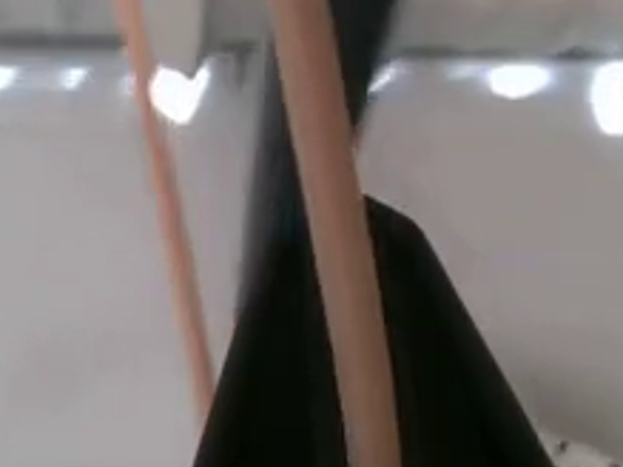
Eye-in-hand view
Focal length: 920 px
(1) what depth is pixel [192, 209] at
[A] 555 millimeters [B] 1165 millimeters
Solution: B
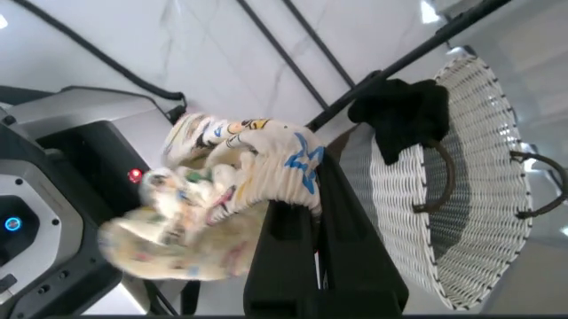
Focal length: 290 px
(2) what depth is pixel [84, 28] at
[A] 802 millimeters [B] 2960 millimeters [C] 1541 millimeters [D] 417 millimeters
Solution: A
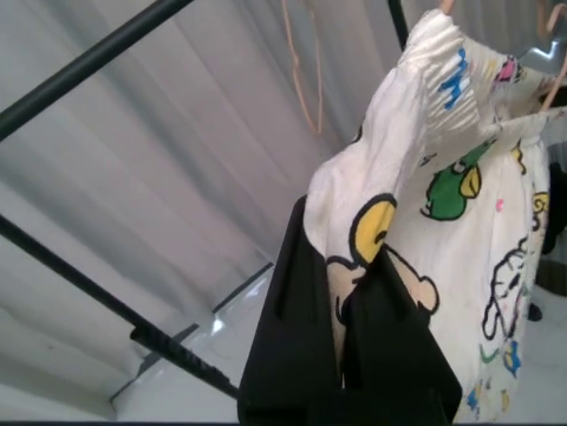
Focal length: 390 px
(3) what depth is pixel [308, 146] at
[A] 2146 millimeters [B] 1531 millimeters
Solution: B
